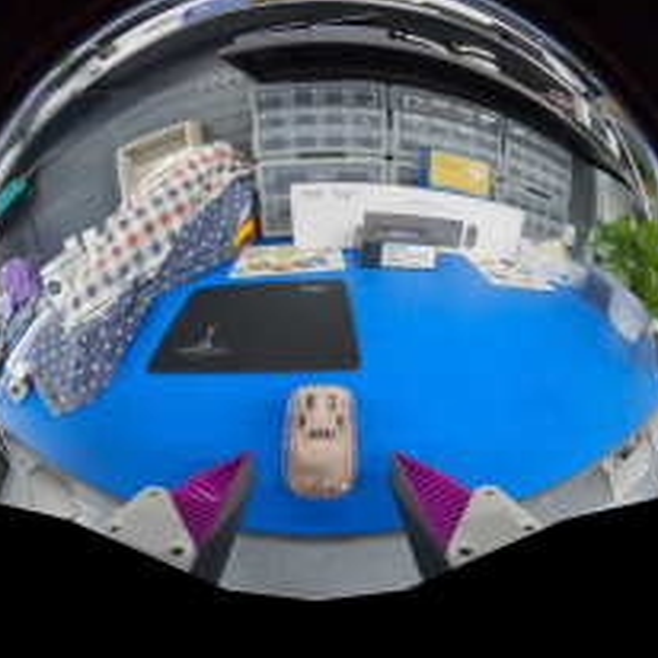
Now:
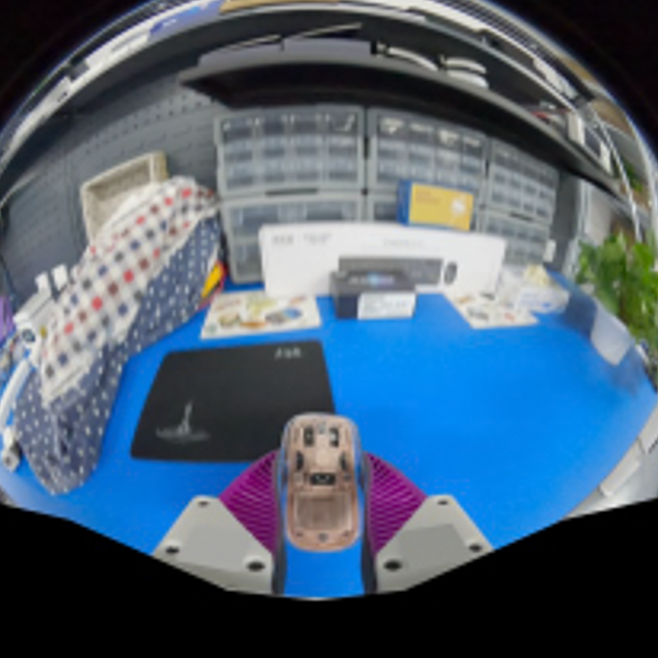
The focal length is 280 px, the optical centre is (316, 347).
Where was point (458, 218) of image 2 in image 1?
[476, 185]
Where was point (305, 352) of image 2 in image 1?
[329, 289]
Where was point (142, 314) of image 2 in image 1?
[174, 255]
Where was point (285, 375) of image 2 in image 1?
[309, 305]
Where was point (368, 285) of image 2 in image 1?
[392, 237]
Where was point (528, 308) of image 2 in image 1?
[547, 277]
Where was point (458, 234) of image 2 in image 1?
[477, 200]
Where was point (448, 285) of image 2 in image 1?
[469, 249]
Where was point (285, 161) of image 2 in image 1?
[315, 128]
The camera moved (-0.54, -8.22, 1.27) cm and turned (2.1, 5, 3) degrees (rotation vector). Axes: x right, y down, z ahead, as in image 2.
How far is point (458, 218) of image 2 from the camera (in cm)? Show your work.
Match in image 1: (476, 185)
Lens distortion: too large to triangulate
Depth by eye ≈ 46.5 cm
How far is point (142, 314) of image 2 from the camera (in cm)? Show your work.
Match in image 1: (174, 255)
Lens distortion: too large to triangulate
Depth by eye ≈ 41.6 cm
